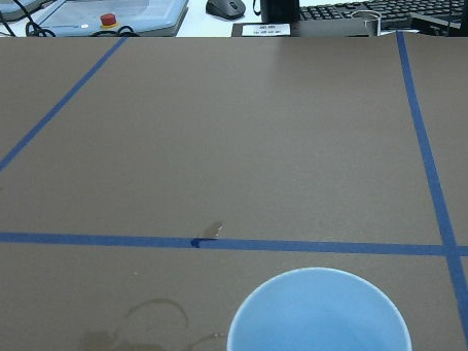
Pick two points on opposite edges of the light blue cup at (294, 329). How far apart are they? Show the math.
Physical size ≈ 7.7 cm
Endpoints: (229, 329), (407, 329)
Size in the image = 407 - 229 = 178 px
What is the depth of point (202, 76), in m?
0.587
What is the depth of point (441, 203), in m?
0.387
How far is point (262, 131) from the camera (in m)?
0.483
